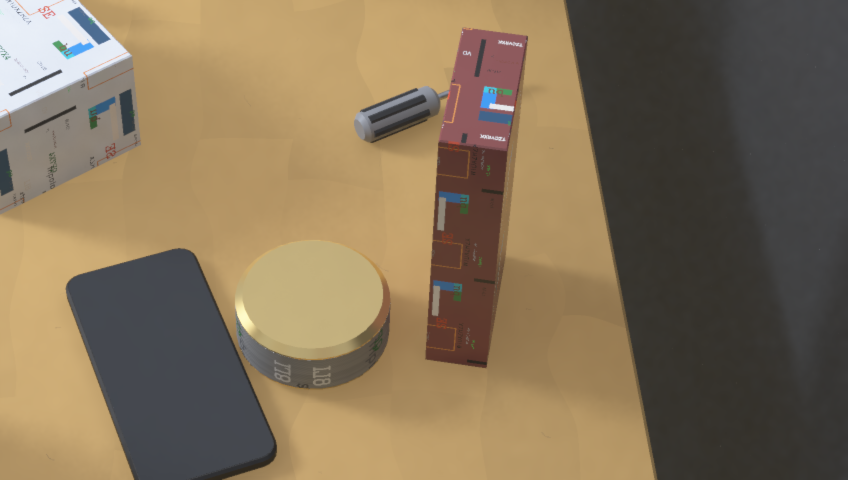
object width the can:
8.3 centimetres.
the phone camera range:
108.6 centimetres.
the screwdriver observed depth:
121.0 centimetres.
